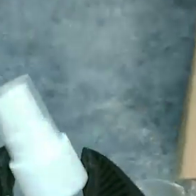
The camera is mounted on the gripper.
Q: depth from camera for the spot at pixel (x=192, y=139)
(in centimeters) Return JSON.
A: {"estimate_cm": 11}
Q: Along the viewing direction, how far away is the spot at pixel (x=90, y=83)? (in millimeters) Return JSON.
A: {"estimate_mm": 157}
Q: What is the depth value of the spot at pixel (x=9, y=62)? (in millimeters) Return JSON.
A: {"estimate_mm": 167}
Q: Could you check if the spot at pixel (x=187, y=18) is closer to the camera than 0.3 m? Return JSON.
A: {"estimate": true}
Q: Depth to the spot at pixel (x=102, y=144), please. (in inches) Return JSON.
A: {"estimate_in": 6}
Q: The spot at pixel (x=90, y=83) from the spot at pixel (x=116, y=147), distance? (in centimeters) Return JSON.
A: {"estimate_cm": 3}
